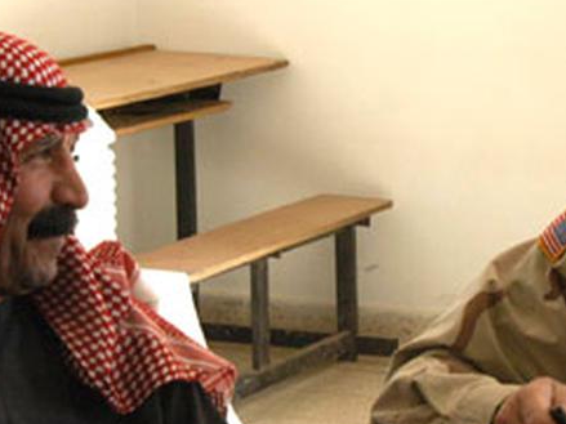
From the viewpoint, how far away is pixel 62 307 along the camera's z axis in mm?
2319

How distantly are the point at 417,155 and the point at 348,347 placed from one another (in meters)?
0.66

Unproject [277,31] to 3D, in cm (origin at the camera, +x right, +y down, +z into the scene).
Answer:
(-2, -59, 589)

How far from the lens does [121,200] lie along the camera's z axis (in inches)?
240

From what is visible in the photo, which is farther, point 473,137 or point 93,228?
point 473,137

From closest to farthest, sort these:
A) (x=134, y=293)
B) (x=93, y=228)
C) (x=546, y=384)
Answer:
1. (x=546, y=384)
2. (x=134, y=293)
3. (x=93, y=228)

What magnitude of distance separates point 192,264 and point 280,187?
3.26ft

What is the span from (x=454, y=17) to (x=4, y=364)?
3.50m

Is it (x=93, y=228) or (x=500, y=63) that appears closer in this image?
(x=93, y=228)

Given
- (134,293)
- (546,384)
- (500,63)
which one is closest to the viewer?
(546,384)

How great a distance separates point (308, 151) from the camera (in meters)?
5.90

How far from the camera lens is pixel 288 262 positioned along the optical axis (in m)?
6.01

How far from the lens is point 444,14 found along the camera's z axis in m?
5.59

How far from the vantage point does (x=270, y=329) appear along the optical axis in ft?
19.8

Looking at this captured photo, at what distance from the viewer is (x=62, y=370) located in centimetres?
232

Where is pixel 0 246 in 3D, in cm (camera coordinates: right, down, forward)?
(-35, 4, 224)

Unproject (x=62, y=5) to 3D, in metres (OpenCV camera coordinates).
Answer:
(-0.70, -0.65, 5.71)

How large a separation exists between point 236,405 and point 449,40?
1.32 meters

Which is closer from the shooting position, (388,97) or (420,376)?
(420,376)

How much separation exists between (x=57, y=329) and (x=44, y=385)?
76mm

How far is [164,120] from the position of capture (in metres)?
5.40

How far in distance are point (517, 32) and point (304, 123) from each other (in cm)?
81

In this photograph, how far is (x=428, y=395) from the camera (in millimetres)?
2254
